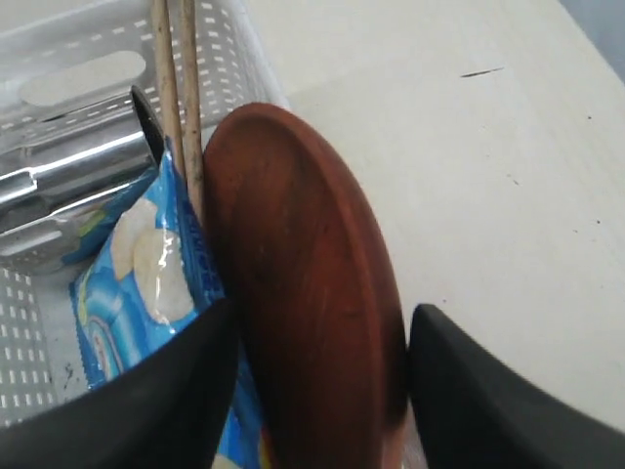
How far would I have to move to get from the point at (482, 349) to the point at (511, 77) in a straight line in cm? Reply in plain English.
Answer:
A straight line from the point at (482, 349) to the point at (511, 77) would be 22.6 cm long.
What distance separates the point at (167, 128) from the camera in cm? Reply in plain English.
Answer:
The point at (167, 128) is at a depth of 18.0 cm.
What is the distance between the camera and the point at (539, 85) in cm? Reply in plain English.
Answer:
The z-distance from the camera to the point at (539, 85) is 27.4 cm.
Depth estimate for the point at (33, 336), please. [cm] Reply in plain English.
Answer:
Measured from the camera, the point at (33, 336) is 22.8 cm away.
What's the camera depth reading for the point at (511, 77) in cm? Reply in plain English.
Answer:
As far as I can tell, the point at (511, 77) is 27.6 cm from the camera.
Let me know the depth of the point at (192, 172). [cm] Reply in plain English.
Answer:
The depth of the point at (192, 172) is 18.4 cm.
